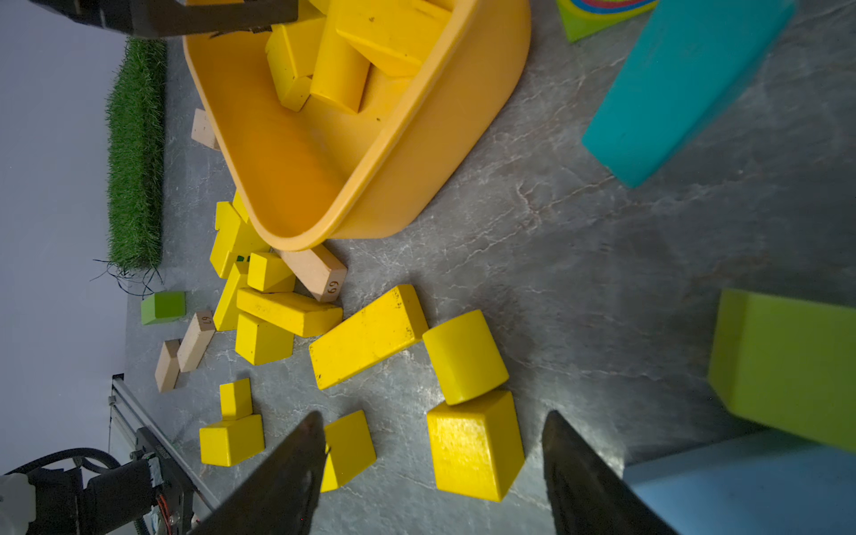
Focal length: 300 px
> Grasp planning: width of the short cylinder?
2.8 cm
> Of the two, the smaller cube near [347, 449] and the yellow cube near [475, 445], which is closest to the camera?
the yellow cube
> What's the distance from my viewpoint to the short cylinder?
12.6 cm
